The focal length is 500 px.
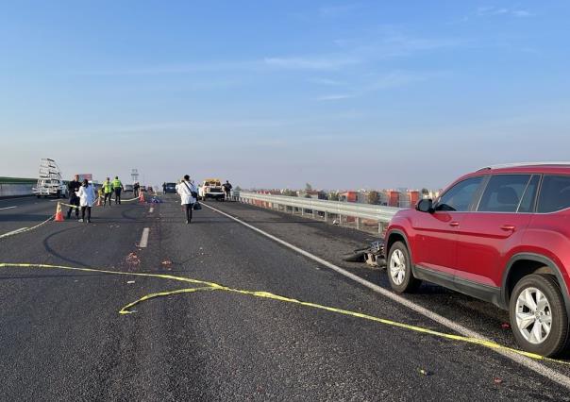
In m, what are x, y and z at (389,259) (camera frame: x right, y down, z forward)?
(1.63, 0.92, 7.82)

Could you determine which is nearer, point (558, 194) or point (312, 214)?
point (558, 194)

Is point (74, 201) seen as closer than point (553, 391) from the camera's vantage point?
No

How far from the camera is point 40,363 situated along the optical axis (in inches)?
176

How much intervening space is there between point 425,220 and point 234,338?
318cm

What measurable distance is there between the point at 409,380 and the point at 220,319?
8.28 feet

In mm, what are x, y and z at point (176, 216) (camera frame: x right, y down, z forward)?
(-4989, 719, 23094)

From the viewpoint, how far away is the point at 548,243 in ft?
14.9

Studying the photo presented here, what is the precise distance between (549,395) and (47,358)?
14.1 feet

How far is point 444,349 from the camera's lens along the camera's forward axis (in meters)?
4.87

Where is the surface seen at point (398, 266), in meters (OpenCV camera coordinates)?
(1.70, 0.98, 7.48)

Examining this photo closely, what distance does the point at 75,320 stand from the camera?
5840 millimetres

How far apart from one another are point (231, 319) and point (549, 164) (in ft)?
12.7

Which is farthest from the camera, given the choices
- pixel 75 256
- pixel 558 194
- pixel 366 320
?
pixel 75 256

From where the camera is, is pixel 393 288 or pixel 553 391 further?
pixel 393 288

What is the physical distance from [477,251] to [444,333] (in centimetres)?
98

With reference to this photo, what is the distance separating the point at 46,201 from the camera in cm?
3772

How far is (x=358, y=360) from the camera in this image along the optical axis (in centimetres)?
456

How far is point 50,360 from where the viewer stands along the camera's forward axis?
4.57 m

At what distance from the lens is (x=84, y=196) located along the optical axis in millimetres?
19406

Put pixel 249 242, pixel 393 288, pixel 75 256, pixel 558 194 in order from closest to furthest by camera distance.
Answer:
1. pixel 558 194
2. pixel 393 288
3. pixel 75 256
4. pixel 249 242

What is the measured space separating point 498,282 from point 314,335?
199cm

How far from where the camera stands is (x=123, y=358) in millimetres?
4598
